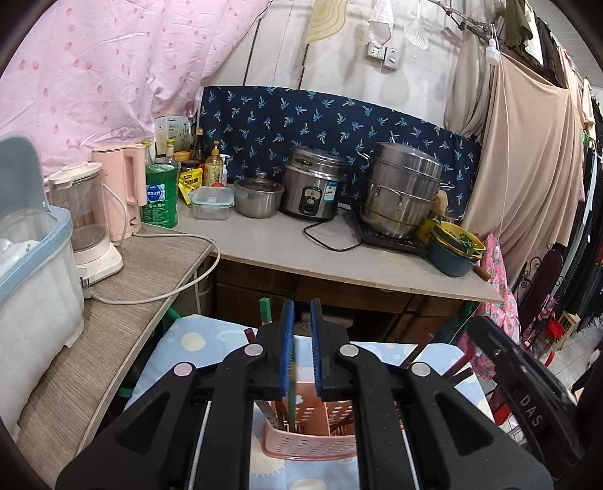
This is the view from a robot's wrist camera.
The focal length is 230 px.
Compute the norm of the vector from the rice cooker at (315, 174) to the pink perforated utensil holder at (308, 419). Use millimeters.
733 mm

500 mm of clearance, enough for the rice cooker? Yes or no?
yes

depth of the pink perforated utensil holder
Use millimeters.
245 mm

